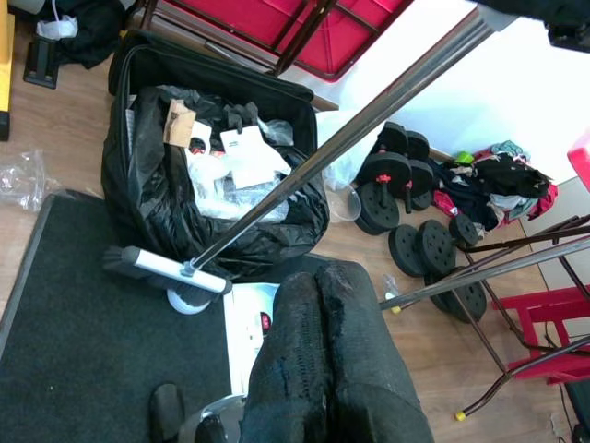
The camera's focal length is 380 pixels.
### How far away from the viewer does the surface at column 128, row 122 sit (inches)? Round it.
26

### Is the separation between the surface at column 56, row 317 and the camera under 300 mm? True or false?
false

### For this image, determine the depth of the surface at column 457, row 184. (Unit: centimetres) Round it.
173

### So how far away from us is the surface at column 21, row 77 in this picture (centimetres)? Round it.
82

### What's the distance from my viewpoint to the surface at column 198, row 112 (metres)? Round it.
0.84

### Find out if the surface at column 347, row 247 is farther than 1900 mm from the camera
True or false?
false

